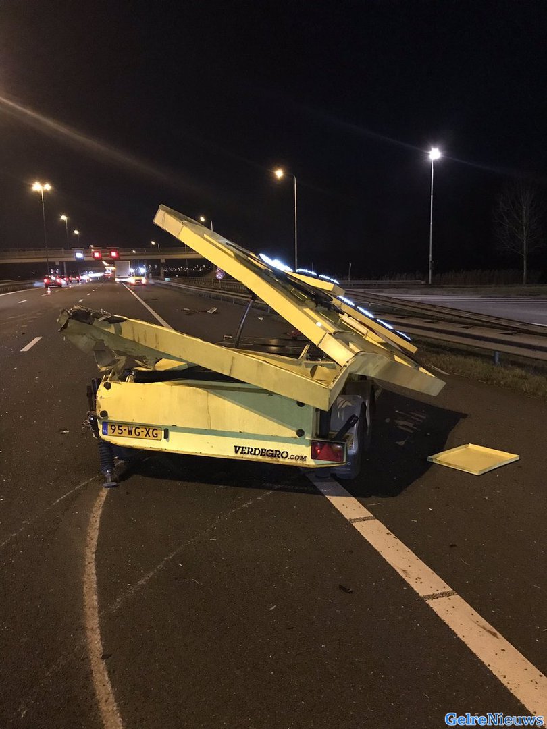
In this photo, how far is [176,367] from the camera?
489 centimetres

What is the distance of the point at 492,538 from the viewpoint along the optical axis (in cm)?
350

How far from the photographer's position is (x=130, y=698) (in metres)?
2.21

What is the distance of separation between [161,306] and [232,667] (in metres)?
22.8

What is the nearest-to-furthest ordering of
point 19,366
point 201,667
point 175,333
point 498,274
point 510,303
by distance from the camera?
point 201,667 → point 175,333 → point 19,366 → point 510,303 → point 498,274

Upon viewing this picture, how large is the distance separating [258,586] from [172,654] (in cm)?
68

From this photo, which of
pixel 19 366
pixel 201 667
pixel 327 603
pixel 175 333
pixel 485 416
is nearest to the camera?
pixel 201 667

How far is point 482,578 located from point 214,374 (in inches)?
103

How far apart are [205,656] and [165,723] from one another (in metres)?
0.40

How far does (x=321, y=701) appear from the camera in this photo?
218cm

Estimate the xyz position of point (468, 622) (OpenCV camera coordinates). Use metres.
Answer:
(1.09, 1.44, 2.67)

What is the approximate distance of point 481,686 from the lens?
2.25 m

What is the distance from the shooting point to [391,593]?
9.53 feet

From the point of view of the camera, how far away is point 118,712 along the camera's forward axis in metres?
2.14

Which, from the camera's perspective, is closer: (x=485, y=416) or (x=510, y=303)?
(x=485, y=416)

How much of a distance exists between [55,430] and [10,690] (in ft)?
13.2

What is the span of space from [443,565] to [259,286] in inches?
96.8

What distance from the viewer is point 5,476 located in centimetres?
465

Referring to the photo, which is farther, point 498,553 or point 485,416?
point 485,416

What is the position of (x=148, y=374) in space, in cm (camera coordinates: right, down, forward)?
(-115, 9, 441)

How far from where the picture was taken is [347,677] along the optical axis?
2314 millimetres

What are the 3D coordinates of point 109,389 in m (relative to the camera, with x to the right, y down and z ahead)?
(-1.38, 0.21, 4.03)

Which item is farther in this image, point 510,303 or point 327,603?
point 510,303
